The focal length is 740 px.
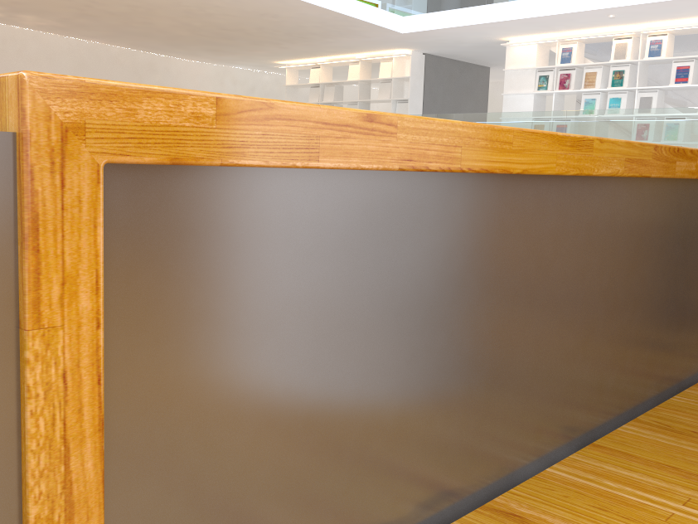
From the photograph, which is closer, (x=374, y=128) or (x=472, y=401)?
(x=374, y=128)

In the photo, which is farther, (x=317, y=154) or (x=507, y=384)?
(x=507, y=384)

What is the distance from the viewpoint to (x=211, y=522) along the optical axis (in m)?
0.54

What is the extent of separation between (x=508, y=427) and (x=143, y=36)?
11652 millimetres

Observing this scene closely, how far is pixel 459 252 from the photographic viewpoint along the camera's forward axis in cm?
74

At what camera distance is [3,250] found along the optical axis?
41cm

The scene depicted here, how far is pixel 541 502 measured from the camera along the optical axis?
0.83 meters

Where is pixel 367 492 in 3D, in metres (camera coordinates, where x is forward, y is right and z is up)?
(0.68, 0.02, -0.21)

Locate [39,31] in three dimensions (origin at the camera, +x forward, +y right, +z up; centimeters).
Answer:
(1111, -475, 354)

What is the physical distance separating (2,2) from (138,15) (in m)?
1.73

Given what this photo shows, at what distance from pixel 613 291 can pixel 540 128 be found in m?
2.71

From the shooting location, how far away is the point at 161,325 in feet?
1.61

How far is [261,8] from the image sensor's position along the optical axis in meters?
9.18

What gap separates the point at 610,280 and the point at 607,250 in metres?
0.05

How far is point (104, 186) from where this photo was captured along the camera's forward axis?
17.6 inches

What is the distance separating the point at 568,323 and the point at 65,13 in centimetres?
1062

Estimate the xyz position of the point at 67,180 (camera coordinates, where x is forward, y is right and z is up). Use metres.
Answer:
(0.42, -0.16, 0.05)

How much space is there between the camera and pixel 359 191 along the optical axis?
62cm

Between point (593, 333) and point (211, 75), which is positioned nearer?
point (593, 333)

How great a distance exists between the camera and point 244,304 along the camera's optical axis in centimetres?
54

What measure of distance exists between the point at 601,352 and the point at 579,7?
8048 millimetres

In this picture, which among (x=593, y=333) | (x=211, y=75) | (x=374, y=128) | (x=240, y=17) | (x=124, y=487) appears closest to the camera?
(x=124, y=487)

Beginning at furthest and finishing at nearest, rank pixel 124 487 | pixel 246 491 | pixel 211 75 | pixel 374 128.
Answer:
pixel 211 75
pixel 374 128
pixel 246 491
pixel 124 487
